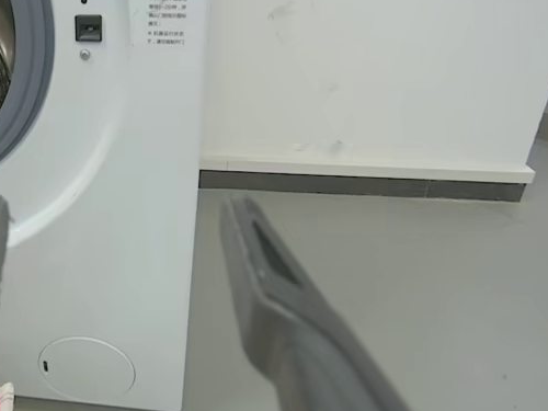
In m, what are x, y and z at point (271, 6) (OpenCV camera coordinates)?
(-0.005, -0.359, 1.006)

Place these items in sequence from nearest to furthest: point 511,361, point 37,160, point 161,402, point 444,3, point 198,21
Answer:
point 198,21, point 37,160, point 161,402, point 511,361, point 444,3

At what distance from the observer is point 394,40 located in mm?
1071

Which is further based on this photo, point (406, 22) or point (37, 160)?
point (406, 22)

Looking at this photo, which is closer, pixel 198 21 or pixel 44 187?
pixel 198 21

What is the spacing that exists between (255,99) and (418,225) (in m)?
0.393

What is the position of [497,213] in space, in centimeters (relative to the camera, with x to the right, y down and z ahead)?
(42.2, 1.3, 124.4)

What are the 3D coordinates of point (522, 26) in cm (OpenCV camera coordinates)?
(41.9, -31.5, 109.5)

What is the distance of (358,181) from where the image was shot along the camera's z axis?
1.212m

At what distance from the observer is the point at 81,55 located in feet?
1.425

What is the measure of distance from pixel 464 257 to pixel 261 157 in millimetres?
400

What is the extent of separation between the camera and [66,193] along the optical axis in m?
0.494

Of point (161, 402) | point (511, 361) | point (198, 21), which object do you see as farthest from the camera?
point (511, 361)

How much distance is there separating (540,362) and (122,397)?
594mm

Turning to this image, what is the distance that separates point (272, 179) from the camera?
118.1cm

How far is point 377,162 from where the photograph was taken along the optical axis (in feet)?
3.930

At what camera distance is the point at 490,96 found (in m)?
1.157

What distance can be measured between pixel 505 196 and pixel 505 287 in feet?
0.994

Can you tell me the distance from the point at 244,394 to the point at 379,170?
1.988 feet

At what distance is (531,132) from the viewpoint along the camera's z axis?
1.203 m

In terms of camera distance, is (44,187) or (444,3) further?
(444,3)

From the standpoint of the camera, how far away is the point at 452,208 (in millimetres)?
1238

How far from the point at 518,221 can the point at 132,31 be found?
1.000m
